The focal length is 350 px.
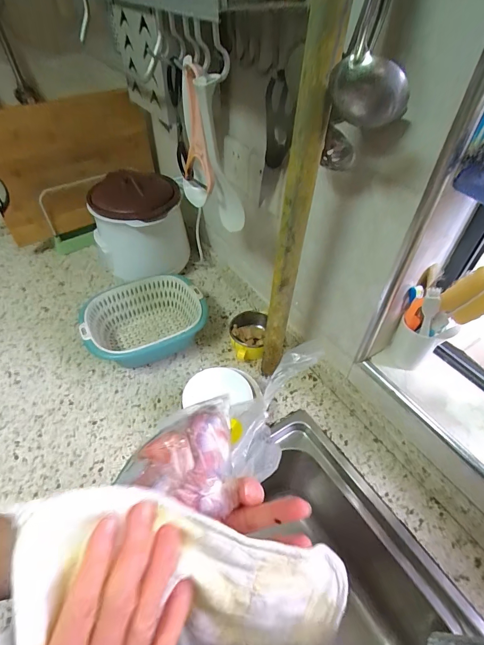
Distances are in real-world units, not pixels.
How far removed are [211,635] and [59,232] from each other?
0.931 metres

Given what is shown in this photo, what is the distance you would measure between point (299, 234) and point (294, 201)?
49 millimetres

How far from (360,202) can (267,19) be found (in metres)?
0.260

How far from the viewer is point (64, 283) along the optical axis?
2.837 feet

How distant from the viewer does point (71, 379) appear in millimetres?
676

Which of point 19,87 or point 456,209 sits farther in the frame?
point 19,87

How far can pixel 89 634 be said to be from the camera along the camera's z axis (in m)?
0.198

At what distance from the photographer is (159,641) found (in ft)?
0.707

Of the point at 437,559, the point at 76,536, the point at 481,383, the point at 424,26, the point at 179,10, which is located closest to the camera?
the point at 76,536

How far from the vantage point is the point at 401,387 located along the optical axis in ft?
1.827

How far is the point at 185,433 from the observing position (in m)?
0.262

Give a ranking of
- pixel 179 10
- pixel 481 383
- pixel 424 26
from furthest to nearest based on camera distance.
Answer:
pixel 481 383 > pixel 179 10 > pixel 424 26

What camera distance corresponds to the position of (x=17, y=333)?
74.7 cm

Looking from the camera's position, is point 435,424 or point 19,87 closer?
point 435,424

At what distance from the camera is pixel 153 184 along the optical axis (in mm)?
791

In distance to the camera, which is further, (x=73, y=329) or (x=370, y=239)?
(x=73, y=329)

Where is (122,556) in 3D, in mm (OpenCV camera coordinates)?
(-74, 145, 216)

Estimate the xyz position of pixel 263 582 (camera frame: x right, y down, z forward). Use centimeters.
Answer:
(1.5, 18.0, 24.2)

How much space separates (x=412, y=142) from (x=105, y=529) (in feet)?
1.435

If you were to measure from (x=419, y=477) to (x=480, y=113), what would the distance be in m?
0.495

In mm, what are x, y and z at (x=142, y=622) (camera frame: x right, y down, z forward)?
(-60, 181, 210)

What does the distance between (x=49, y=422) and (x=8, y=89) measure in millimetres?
757

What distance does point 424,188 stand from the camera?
37.5 cm
